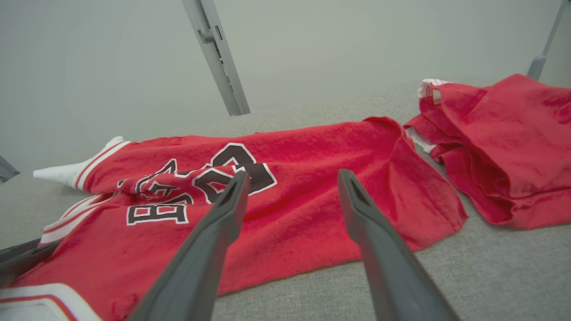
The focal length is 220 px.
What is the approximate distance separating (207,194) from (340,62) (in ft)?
1.871

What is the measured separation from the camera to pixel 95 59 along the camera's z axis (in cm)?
63.1

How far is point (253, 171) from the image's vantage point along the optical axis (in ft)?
0.651

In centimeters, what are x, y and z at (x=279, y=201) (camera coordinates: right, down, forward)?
(-0.5, 3.6, 18.5)

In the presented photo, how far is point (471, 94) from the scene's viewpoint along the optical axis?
19.4 cm

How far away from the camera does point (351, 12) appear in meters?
0.554

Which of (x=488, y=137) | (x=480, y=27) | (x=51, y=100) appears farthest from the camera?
(x=51, y=100)

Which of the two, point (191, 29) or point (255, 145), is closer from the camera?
point (255, 145)

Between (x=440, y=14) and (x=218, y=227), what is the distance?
0.746 m

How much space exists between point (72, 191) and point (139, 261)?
0.236m

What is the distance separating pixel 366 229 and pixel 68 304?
0.218 m

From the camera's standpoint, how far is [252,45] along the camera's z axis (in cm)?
60.6

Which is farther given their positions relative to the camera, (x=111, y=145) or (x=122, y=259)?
(x=111, y=145)

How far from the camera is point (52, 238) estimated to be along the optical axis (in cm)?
22.9

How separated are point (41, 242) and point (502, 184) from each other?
447mm

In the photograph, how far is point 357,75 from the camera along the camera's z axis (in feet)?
2.127

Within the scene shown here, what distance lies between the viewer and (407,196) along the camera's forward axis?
0.166 metres

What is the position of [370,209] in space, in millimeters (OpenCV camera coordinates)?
(31, 19, 81)

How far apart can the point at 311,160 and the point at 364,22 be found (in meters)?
0.536

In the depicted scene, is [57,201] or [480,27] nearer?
[57,201]

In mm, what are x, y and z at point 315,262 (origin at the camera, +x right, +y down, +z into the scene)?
(22, 75, 160)

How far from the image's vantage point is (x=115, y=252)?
0.637ft

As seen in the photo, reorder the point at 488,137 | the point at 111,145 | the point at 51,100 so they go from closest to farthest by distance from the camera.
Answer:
the point at 488,137, the point at 111,145, the point at 51,100
